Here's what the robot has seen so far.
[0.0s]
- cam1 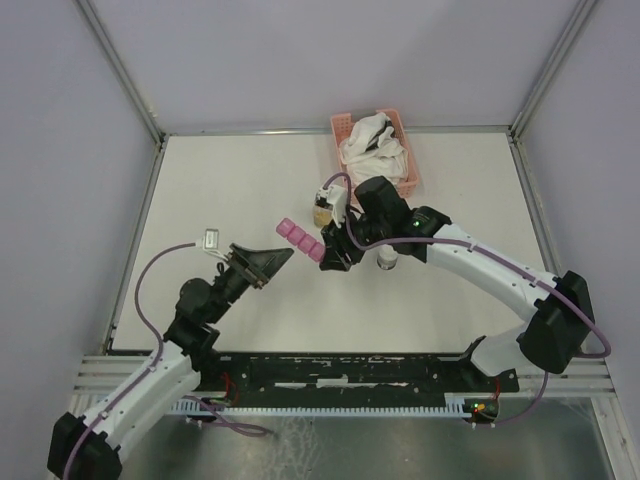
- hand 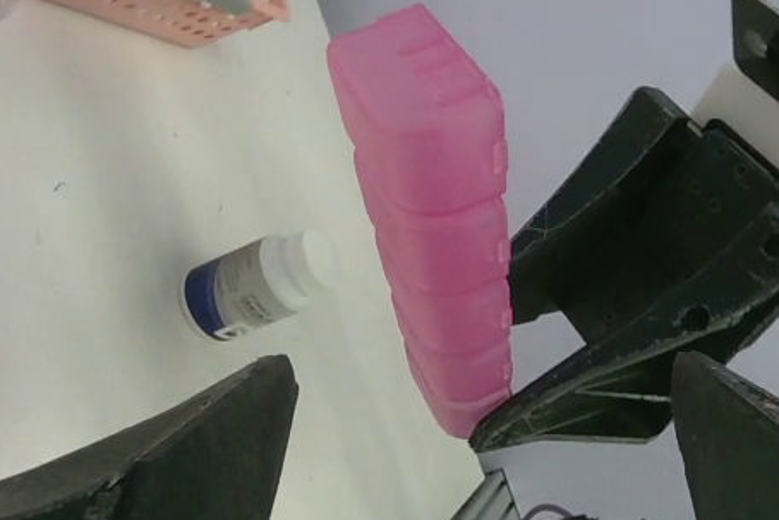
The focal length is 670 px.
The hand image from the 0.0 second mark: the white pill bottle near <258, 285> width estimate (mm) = 48
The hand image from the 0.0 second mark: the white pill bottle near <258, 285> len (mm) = 93
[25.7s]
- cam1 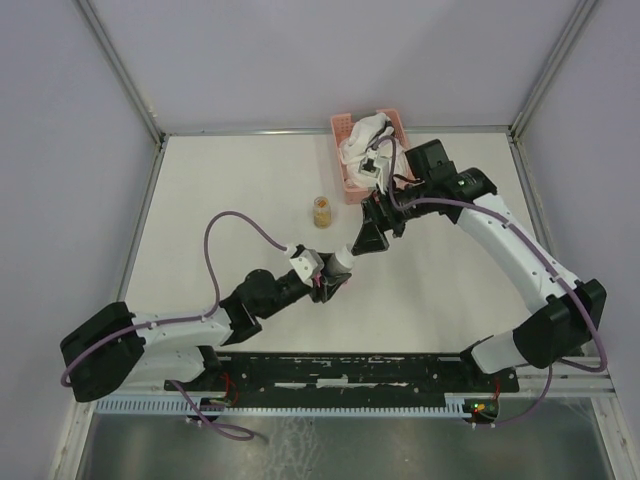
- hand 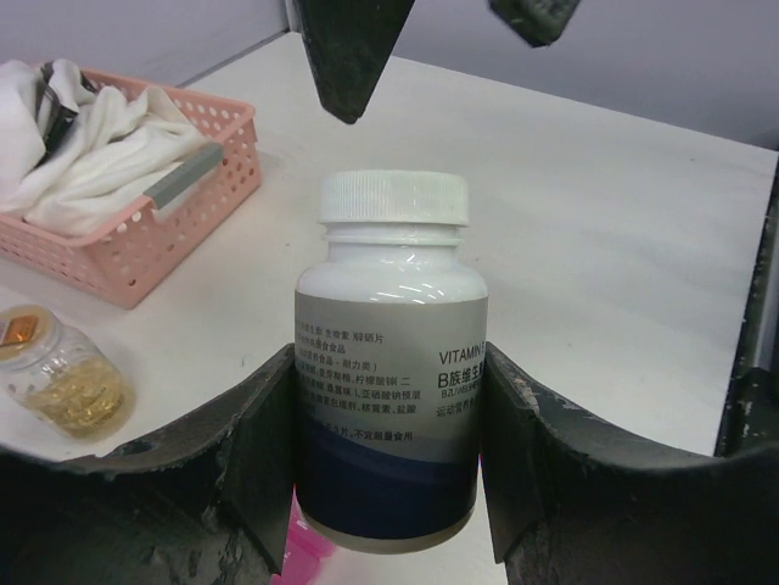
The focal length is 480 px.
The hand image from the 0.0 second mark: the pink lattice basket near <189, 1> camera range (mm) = 438
